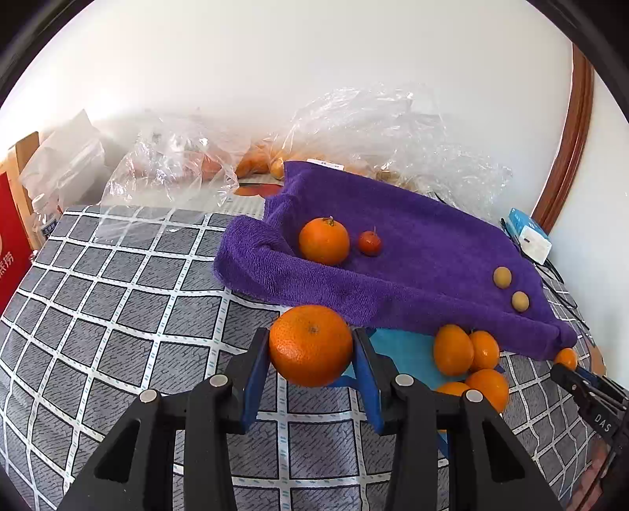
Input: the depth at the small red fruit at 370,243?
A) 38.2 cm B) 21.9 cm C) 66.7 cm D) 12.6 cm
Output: B)
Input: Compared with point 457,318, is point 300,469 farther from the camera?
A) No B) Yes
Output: A)
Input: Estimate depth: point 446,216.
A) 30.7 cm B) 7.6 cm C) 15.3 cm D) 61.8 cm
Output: A)
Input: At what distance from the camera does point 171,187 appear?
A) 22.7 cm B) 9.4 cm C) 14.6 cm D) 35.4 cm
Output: A)
